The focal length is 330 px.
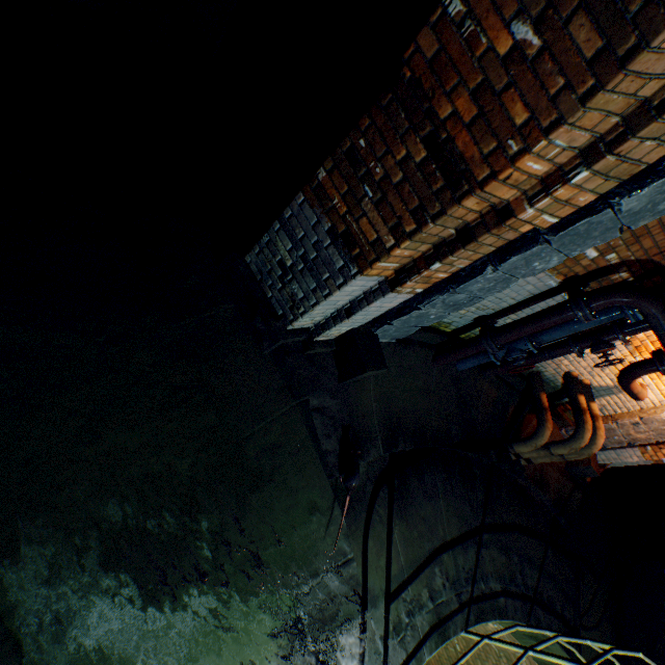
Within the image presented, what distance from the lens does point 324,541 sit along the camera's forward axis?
320 centimetres

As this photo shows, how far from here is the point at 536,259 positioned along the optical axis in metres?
2.65

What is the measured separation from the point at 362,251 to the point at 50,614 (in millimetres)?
3098

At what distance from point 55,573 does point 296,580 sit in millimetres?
1817

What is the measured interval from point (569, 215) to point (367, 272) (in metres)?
1.42

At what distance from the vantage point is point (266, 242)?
10.0 feet

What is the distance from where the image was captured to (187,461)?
285 cm

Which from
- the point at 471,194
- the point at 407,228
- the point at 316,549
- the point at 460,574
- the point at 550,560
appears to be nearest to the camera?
the point at 471,194

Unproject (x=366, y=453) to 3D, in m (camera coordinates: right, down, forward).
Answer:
(0.38, 1.35, 3.71)

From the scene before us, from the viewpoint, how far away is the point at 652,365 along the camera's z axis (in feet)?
14.8

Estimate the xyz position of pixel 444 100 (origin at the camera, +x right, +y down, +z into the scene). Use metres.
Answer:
(0.61, -1.26, 1.80)

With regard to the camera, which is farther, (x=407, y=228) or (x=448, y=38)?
(x=407, y=228)

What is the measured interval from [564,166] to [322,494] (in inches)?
128

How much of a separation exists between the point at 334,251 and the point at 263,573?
2.82m

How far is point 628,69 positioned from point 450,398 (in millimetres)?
4336

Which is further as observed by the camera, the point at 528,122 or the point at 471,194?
the point at 471,194

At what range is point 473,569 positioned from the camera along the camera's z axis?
13.9 ft

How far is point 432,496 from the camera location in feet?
14.1

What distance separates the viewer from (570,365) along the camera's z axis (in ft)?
17.8

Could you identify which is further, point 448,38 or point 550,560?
point 550,560

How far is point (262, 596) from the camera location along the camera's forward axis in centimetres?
282

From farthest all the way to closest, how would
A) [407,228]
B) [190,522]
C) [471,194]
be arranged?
[190,522] > [407,228] > [471,194]

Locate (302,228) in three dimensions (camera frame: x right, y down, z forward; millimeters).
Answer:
(-245, -863, 2748)
